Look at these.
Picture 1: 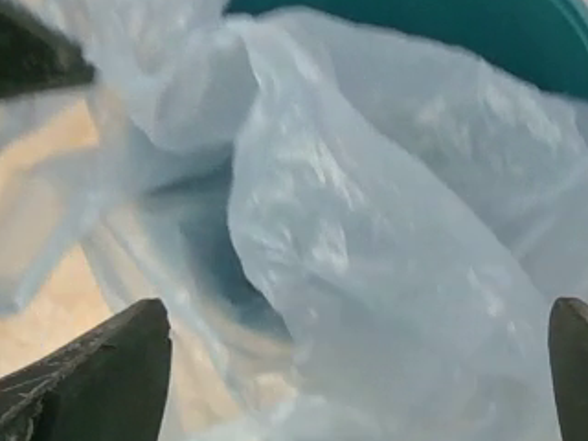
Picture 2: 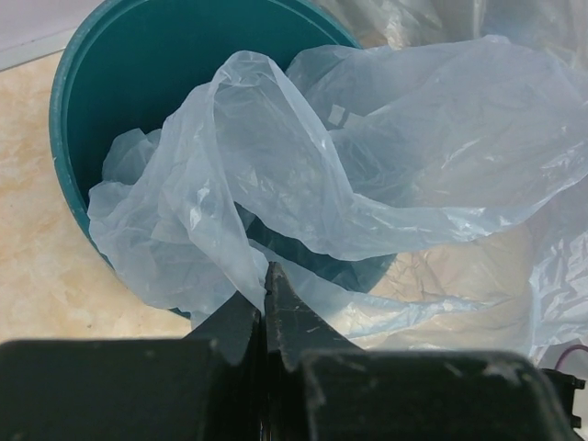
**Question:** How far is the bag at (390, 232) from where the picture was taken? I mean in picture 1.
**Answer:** The camera is 220 millimetres from the bag at (390, 232).

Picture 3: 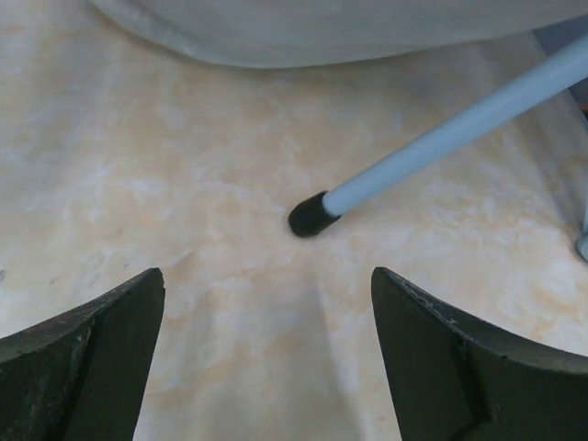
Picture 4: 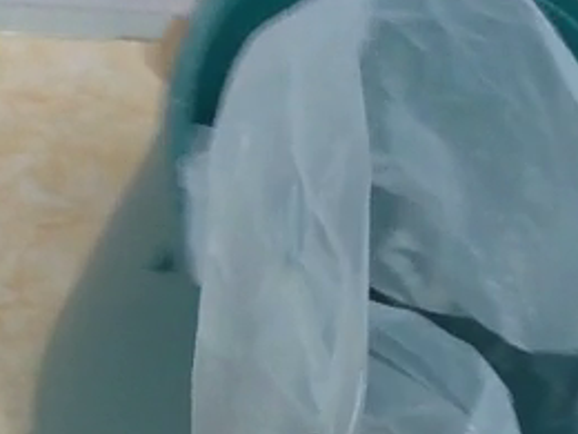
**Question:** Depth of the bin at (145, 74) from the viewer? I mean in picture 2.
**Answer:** Somewhere near 295 millimetres.

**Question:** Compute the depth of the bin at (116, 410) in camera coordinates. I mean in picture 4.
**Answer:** Its depth is about 362 millimetres.

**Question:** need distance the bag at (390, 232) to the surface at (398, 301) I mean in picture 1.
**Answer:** About 20 millimetres apart.

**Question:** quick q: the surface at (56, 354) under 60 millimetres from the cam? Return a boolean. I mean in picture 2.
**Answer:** true

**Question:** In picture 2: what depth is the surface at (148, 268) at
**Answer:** Roughly 164 millimetres.

